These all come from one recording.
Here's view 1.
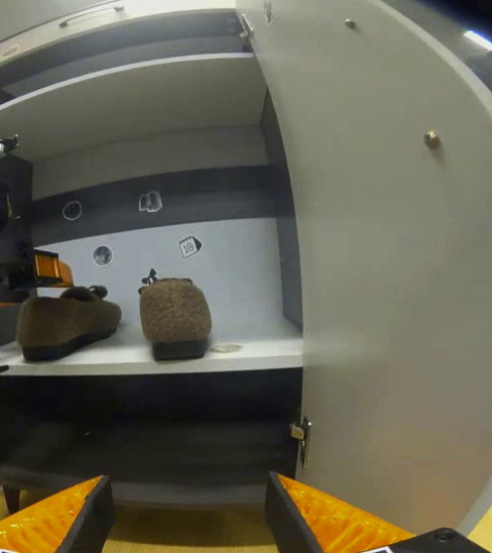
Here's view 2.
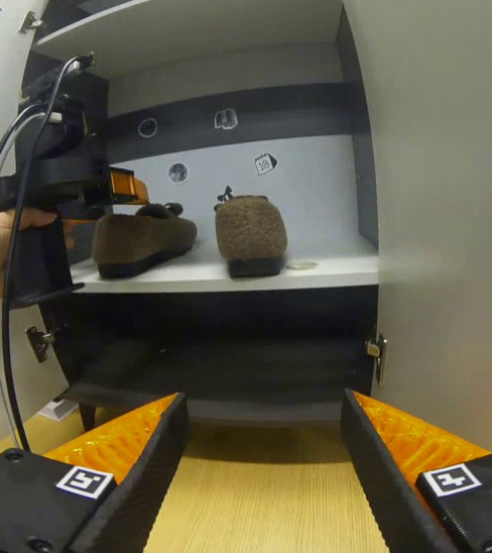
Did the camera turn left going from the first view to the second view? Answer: yes
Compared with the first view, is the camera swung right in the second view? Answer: no
